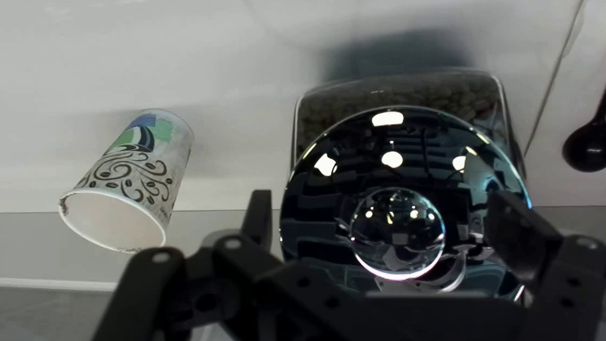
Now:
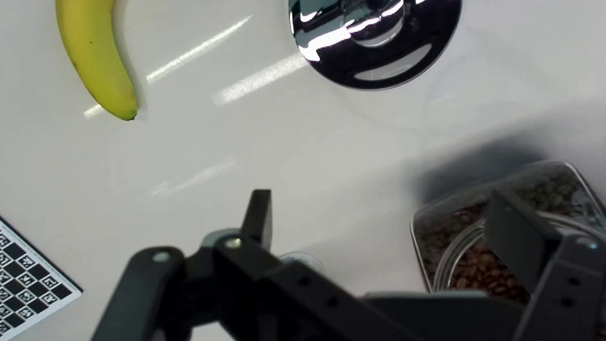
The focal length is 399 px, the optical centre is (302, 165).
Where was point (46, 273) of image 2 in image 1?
out of view
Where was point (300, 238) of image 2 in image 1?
[167, 94]
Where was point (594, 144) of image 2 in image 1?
[518, 61]
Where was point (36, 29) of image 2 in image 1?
out of view
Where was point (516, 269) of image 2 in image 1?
on the gripper
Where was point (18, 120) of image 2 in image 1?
out of view
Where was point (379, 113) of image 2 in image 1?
out of view
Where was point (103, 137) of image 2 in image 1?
out of view
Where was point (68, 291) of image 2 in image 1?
out of view
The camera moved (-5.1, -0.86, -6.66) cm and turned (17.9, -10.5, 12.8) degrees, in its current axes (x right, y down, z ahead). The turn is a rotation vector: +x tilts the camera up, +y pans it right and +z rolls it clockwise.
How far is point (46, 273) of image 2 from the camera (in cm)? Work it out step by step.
Match in image 1: out of view, so can't triangulate
Depth ≈ 53.1 cm
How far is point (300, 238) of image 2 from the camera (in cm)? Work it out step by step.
Match in image 1: (167, 94)
Lens distortion: small
Without the rotation = (167, 94) rotated by (-17.9, 10.5, -12.8) degrees = (246, 242)
Parallax in x = 246 − 300 = -54 px
Pixels from centre = 246 − 302 = -56 px
Depth = (focal length × move right − pixels from centre × move ahead) / parallax = (399 × (-5.1) − (-56) × (-6.66)) / (-54) = (-2034.9 − 372.96) / (-54) = -2407.86 / (-54) = 44.6 cm
